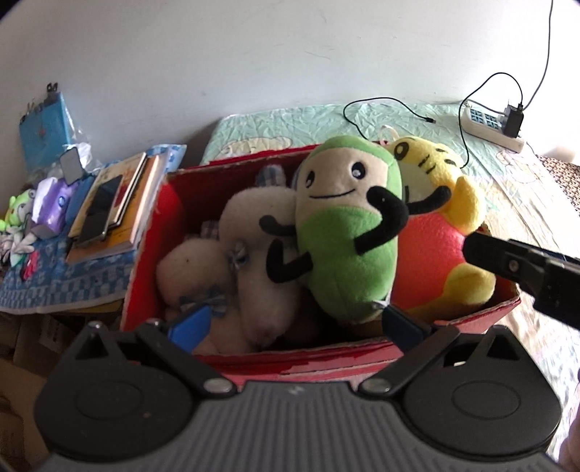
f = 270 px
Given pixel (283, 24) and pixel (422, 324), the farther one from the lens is pixel (283, 24).
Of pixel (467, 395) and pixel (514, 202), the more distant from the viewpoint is pixel (514, 202).
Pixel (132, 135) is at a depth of 59 centimeters.
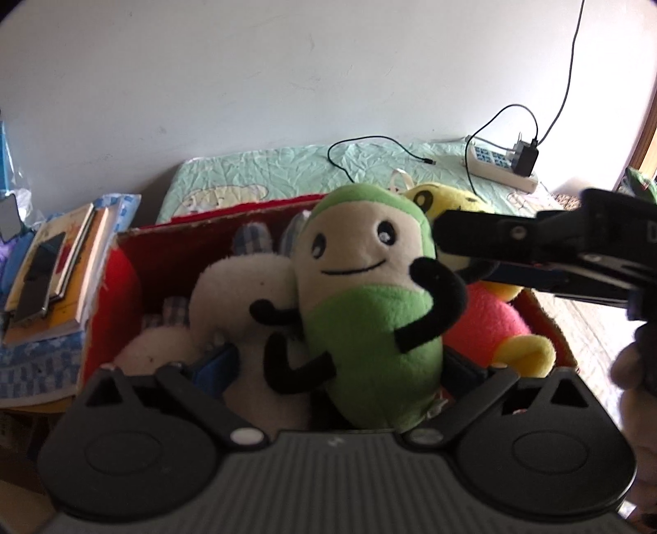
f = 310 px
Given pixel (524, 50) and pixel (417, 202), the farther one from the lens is pixel (524, 50).
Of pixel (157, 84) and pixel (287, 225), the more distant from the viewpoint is pixel (157, 84).
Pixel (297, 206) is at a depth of 23 centimeters.
